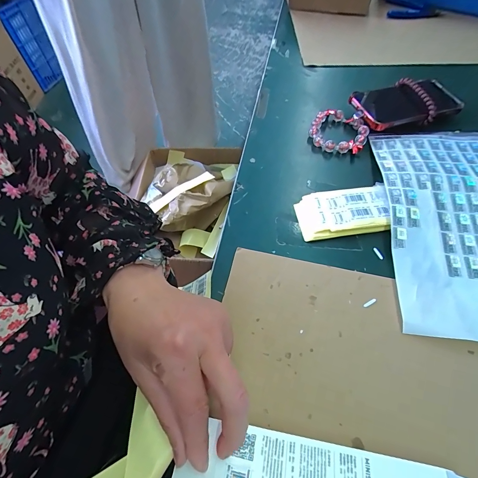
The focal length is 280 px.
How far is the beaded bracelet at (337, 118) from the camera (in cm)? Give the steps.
Opposite edges: (308, 131), (369, 131)
True size ~ 9.0 cm
Apparent size = 369 - 308 = 61 px
Depth = focal length * true size / apparent size = 280 * 9.0 / 61 = 41.3 cm
